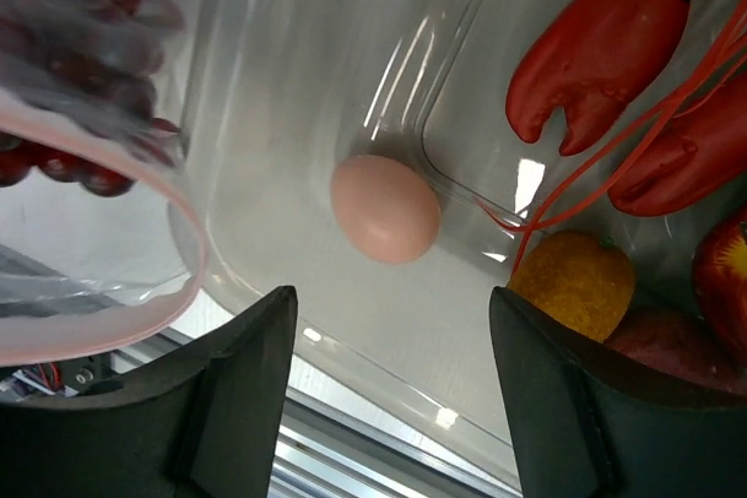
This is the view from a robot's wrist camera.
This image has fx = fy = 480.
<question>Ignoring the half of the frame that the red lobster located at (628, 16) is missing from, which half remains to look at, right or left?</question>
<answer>right</answer>
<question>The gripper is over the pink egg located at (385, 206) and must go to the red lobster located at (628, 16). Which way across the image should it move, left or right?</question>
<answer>right</answer>
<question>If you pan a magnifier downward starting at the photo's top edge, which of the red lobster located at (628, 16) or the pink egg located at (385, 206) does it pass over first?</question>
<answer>the red lobster</answer>
